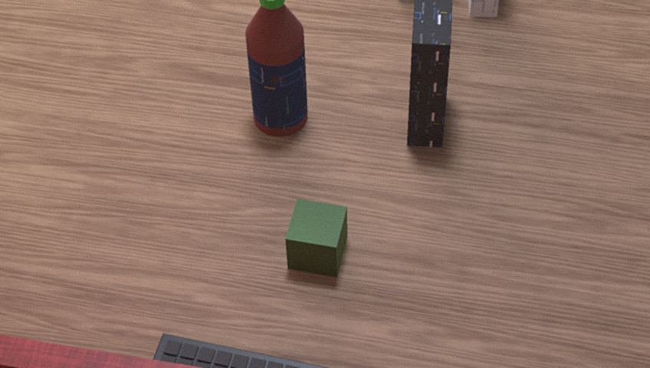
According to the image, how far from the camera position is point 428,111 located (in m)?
1.452

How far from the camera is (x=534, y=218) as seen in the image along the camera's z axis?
1430 mm

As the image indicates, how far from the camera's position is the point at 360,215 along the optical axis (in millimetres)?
1438

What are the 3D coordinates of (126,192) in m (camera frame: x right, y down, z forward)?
(-0.241, 0.011, 1.467)

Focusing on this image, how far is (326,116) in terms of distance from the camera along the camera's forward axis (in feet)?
5.049

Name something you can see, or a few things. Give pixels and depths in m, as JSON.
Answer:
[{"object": "box", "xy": [429, 72], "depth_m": 1.400}]

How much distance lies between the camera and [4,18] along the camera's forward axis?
1664mm

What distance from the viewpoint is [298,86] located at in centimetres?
146.4

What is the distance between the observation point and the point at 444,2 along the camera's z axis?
1.406 meters

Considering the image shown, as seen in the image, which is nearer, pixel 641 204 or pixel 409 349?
pixel 409 349

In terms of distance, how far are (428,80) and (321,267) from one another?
0.251 m

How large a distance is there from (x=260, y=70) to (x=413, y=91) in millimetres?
183

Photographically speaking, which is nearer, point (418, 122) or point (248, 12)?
point (418, 122)

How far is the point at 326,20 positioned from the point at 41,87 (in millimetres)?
390

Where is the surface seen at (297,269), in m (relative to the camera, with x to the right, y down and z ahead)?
(-0.032, 0.098, 1.389)

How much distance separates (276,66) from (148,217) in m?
0.236

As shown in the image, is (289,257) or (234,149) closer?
(289,257)

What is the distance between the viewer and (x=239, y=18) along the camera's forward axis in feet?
5.430
